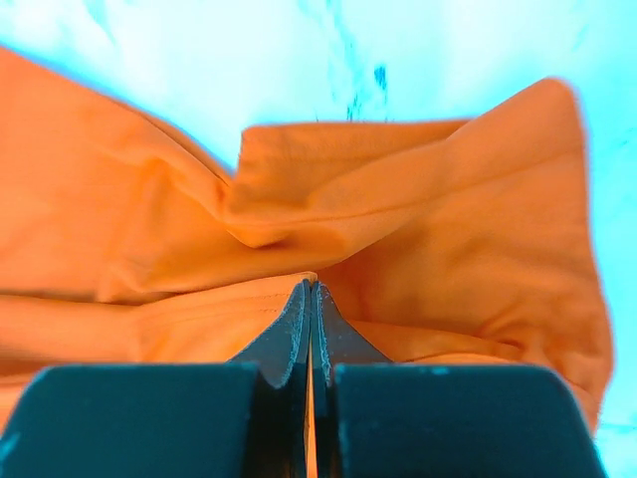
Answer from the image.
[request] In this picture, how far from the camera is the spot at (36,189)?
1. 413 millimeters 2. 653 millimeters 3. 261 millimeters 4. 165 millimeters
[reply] 3.
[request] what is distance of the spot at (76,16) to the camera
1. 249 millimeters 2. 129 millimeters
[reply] 1.
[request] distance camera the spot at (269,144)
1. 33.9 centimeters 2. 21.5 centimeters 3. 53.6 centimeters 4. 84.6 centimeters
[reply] 2.
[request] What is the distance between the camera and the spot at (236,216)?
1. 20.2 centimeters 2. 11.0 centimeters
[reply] 1.
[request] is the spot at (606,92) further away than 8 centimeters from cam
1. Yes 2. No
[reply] 1.
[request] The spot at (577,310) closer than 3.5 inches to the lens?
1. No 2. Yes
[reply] 1.
